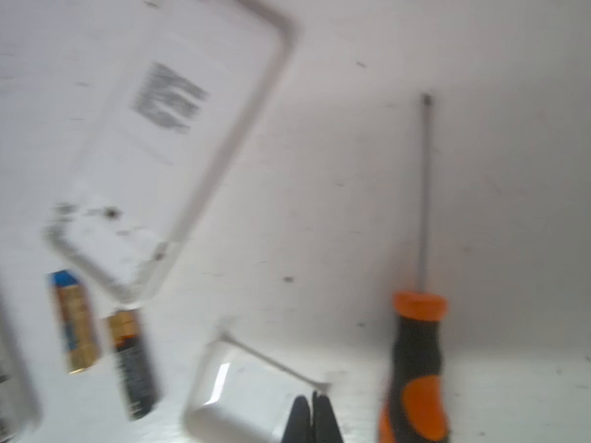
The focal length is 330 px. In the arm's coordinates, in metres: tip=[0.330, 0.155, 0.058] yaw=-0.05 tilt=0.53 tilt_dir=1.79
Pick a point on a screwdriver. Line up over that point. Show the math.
Screwdriver: pixel (413, 418)
Going straight down, the gripper lands at: (325, 356)
Offset right in the image ≈ 0.034 m
Offset up in the image ≈ -0.013 m
Image right, in the arm's axes = (cos(yaw), sin(yaw)) = (cos(-0.05), sin(-0.05)) = (0.999, -0.050)
Image up, in the arm's axes = (-sin(yaw), cos(yaw)) = (0.050, 0.999)
Move = offset right × image right + offset up × image up = 0.034 × (0.999, -0.050) + (-0.013) × (0.050, 0.999) = (0.033, -0.015) m
New position = tip + move = (0.330, 0.155) + (0.033, -0.015) = (0.363, 0.140) m
Length of the move = √(0.033² + (-0.015)²) = 0.036 m
Lined up to begin with (within 0.02 m)? 0.036 ≥ 0.02, so no
